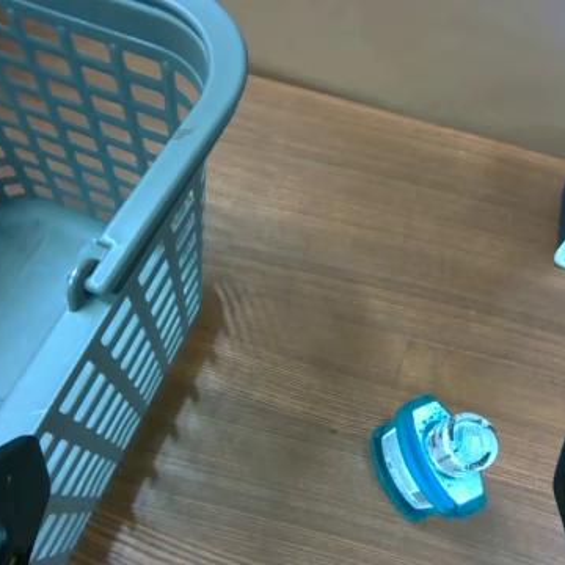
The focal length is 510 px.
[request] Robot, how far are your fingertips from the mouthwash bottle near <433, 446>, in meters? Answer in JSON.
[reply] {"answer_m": 0.227}
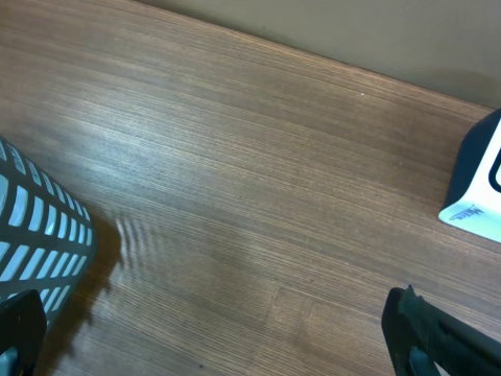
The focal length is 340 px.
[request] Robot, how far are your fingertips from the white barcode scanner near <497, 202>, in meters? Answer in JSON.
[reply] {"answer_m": 0.336}
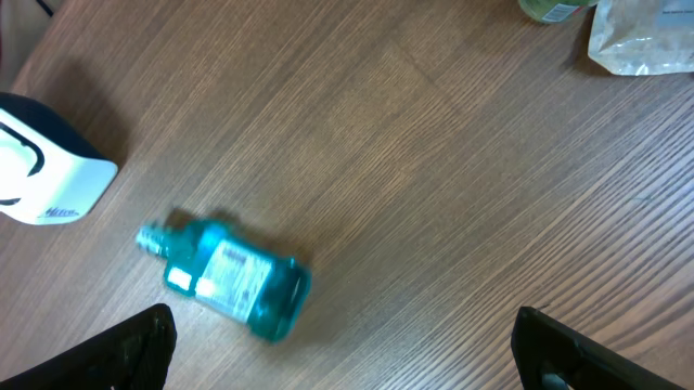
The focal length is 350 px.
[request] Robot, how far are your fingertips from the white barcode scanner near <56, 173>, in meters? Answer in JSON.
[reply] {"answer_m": 0.347}
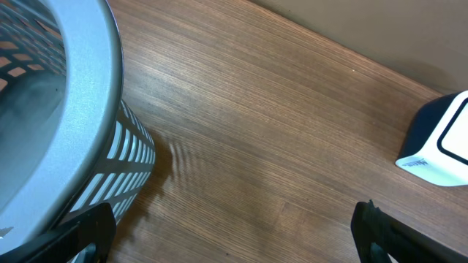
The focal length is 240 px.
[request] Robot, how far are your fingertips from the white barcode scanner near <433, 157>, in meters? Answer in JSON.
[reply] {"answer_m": 0.355}
